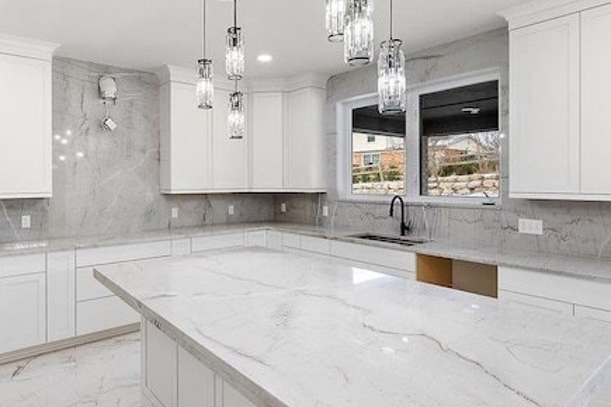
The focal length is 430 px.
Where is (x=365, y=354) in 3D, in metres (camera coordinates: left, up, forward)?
(-0.16, -0.42, 1.24)

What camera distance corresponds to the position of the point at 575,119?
2.76 meters

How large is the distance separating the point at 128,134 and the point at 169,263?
2.18 meters

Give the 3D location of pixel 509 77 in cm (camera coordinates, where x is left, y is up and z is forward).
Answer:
(-141, 89, 316)

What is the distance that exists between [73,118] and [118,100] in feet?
1.56

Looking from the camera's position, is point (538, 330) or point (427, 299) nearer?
point (538, 330)

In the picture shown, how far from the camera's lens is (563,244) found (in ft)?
10.2

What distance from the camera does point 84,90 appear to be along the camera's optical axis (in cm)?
378

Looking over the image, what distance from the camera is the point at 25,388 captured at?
2.65 metres

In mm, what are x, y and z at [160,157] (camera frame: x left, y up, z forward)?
(1512, 476, 4304)

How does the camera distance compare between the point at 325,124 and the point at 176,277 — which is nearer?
the point at 176,277

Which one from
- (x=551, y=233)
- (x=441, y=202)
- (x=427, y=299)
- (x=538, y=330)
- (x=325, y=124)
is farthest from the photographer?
(x=325, y=124)

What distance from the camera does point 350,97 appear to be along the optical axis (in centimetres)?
450

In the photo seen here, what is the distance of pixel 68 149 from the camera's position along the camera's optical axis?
3689mm

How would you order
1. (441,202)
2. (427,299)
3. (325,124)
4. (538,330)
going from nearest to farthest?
(538,330) → (427,299) → (441,202) → (325,124)

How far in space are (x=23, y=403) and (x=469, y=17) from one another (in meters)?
3.84

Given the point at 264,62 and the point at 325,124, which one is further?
the point at 325,124

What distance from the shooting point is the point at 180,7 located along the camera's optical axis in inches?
105

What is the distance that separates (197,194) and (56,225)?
1482mm

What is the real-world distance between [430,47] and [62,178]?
3432 millimetres

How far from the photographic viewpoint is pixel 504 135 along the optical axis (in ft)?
11.1

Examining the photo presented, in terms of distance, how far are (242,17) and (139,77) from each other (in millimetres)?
1771

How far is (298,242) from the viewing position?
431 centimetres
